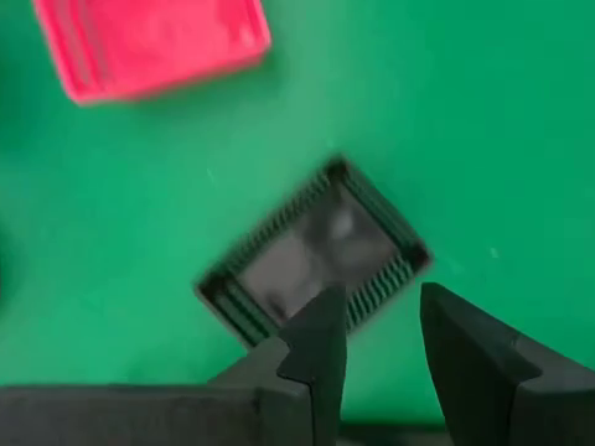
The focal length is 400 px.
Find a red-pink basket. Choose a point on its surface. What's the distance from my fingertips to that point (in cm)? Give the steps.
Where the fingertips would meet: at (386, 296), depth ≈ 11.0 cm
Red-pink basket: at (135, 47), depth ≈ 33.4 cm
Forward = object depth - fingertip depth = 33.4 - 11.0 = 22.4 cm
Right of the fingertips ≈ -18.9 cm
Down from the fingertips ≈ -16.9 cm
Total distance = √(forward² + right² + down²) = √(22.4² + (-18.9)² + (-16.9)²) = 33.8 cm
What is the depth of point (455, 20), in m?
0.343
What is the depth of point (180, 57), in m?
0.334
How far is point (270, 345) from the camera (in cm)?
6.9
